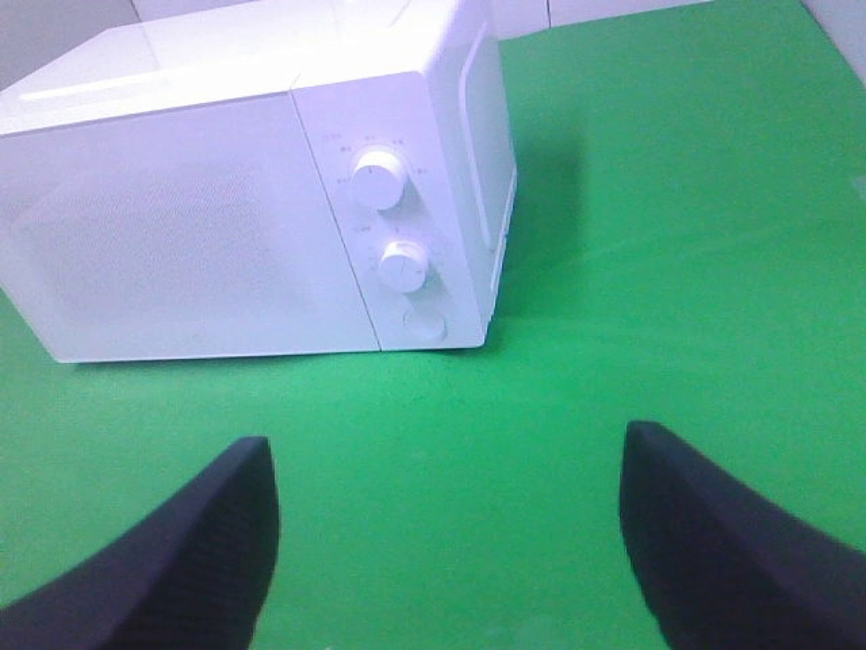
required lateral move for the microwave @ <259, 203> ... left
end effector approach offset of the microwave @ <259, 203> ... 39.4cm
